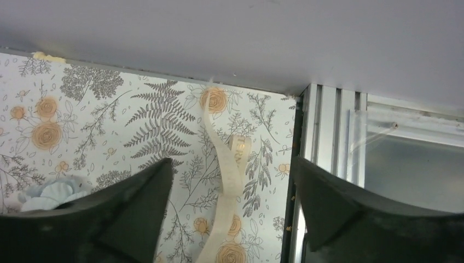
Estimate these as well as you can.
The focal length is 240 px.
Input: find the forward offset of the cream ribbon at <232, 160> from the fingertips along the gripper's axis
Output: approx. 4 inches
